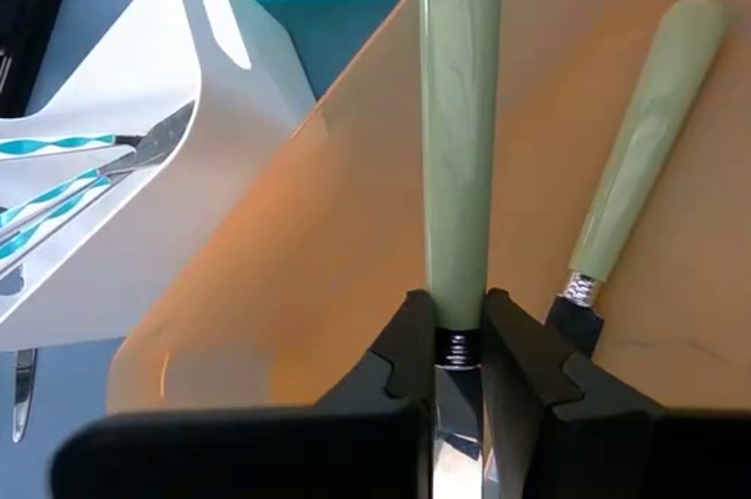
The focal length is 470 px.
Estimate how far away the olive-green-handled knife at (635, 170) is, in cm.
14.5
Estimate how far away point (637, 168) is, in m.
0.15
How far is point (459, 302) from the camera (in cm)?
9.7
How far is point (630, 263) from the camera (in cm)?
15.4
